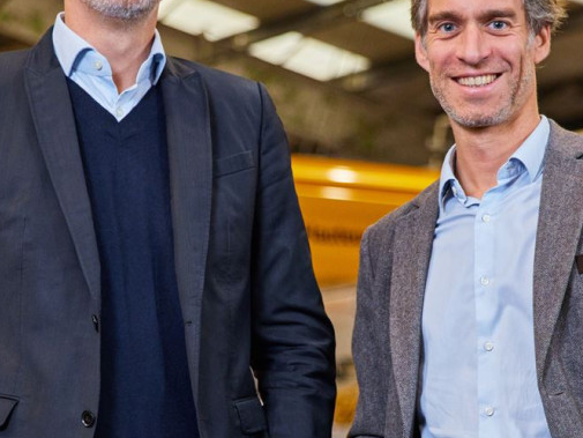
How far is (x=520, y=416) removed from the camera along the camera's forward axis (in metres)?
2.42

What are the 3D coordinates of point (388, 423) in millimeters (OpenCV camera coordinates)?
(149, 313, 2599)

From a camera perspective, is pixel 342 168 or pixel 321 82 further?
pixel 321 82

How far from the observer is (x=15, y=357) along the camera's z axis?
7.79 ft

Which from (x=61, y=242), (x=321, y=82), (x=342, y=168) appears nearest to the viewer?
(x=61, y=242)

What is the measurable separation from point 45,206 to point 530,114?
745mm

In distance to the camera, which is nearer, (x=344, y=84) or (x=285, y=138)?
(x=285, y=138)

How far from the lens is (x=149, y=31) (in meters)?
2.61

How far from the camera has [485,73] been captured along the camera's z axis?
253cm

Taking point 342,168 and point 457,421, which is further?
point 342,168

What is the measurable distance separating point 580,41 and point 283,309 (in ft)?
53.1

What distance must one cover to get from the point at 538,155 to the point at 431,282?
0.25 m

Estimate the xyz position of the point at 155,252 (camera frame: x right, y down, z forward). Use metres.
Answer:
(-0.20, 0.05, 2.49)

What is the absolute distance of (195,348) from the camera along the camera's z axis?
7.94ft

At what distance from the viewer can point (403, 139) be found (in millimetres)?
19695

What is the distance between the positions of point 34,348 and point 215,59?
16358 mm

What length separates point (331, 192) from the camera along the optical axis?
1033 centimetres

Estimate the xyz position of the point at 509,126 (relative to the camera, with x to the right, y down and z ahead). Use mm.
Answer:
(327, -138, 2573)

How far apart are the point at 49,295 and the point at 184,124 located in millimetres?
358

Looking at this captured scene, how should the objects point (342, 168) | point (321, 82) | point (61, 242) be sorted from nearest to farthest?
point (61, 242) → point (342, 168) → point (321, 82)

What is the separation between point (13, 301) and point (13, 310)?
1cm

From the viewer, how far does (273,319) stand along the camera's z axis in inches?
104

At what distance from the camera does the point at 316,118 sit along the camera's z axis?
1920 cm
